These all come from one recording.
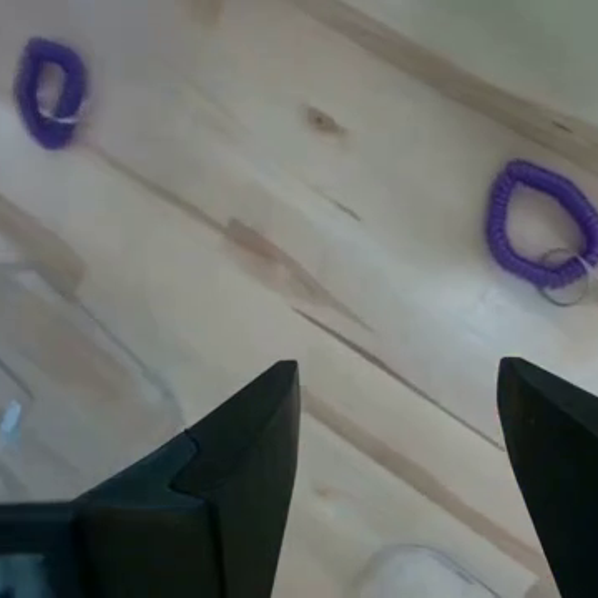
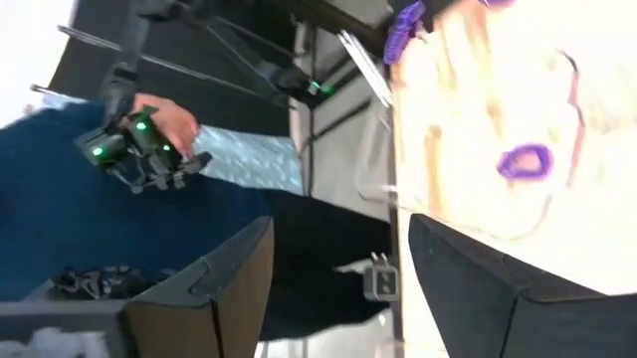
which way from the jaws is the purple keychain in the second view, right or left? right
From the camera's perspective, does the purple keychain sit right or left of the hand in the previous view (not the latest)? left
